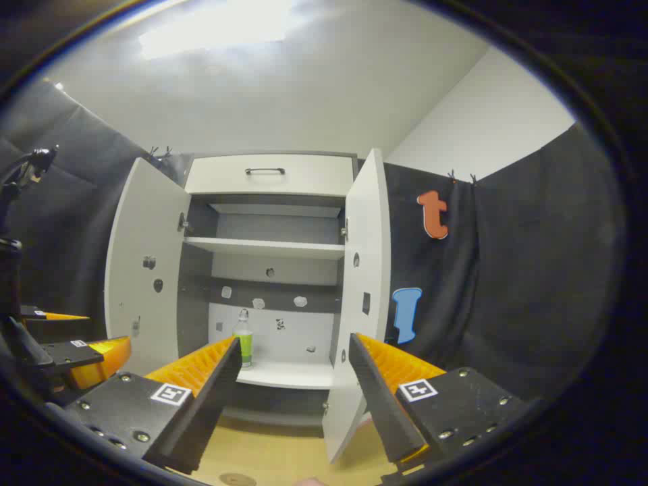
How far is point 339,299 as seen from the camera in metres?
0.679

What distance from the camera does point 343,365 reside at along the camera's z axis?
0.434m

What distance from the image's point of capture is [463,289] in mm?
959

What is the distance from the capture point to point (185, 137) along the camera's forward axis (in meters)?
1.843

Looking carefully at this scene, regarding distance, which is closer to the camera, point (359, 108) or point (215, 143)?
point (359, 108)

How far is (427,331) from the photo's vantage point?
2.976 ft

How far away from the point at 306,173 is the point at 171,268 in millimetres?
497

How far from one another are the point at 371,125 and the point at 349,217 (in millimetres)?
2031

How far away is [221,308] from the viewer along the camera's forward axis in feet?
2.459

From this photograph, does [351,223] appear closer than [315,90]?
Yes

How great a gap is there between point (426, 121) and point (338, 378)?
2443 mm

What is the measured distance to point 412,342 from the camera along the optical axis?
2.934ft

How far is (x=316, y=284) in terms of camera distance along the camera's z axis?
801 mm

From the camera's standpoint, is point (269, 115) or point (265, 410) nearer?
point (265, 410)

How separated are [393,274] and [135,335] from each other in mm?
970

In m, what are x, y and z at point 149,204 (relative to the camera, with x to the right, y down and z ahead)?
(-0.387, -0.105, 0.362)

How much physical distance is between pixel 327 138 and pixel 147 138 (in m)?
2.190

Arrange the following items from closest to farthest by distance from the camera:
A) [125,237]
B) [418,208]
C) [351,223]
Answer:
[125,237] → [351,223] → [418,208]

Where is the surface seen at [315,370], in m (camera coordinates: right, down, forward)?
(-0.012, 0.510, 0.641)

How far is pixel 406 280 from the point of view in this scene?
37.10 inches

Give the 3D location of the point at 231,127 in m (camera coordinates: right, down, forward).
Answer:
(-0.944, -1.430, 1.867)

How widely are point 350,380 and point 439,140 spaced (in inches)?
79.70

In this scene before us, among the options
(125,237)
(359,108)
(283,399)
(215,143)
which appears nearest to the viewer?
(125,237)
